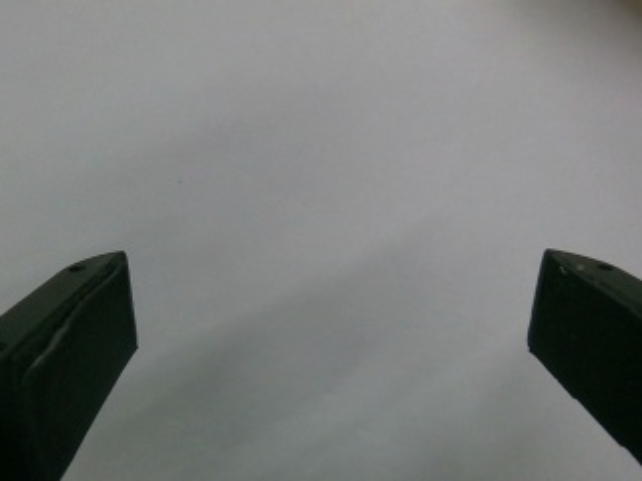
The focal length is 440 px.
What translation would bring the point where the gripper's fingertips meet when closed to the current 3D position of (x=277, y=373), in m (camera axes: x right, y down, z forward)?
(-0.014, 0.033, 0.018)

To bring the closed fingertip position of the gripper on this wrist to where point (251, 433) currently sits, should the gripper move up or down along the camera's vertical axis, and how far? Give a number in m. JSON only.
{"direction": "down", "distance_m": 0.048}

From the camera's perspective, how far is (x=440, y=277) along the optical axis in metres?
0.155

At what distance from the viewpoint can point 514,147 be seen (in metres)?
0.188

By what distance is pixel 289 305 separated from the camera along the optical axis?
0.467ft

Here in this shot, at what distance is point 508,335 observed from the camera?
0.149 metres

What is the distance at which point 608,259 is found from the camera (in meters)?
0.168

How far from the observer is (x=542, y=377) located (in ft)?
0.472

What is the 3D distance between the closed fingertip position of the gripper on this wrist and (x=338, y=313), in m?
0.034

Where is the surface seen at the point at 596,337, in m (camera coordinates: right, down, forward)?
(0.048, 0.017, 0.079)

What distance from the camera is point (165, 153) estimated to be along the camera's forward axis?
0.162 meters

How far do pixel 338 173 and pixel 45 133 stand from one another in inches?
4.47

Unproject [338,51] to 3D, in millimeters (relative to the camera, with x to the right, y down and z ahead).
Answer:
(7, -87, 200)

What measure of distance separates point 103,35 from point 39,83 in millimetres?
37

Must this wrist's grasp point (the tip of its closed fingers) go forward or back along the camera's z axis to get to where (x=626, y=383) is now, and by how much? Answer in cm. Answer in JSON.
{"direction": "back", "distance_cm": 4.0}

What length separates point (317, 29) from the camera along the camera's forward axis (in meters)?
0.205

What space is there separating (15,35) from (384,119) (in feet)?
0.539

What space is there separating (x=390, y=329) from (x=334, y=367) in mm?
23

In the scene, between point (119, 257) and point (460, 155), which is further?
point (460, 155)

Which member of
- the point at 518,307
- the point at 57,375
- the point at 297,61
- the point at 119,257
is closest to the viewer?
the point at 57,375

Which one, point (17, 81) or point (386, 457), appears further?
point (17, 81)

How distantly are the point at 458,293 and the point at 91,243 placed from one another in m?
0.126

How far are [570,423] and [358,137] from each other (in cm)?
12.2

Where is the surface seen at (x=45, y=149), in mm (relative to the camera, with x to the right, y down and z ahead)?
(-104, -34, 156)

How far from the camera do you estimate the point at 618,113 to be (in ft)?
0.677

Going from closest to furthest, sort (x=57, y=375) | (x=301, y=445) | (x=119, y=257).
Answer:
(x=57, y=375) → (x=119, y=257) → (x=301, y=445)

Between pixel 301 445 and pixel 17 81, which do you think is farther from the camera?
pixel 17 81
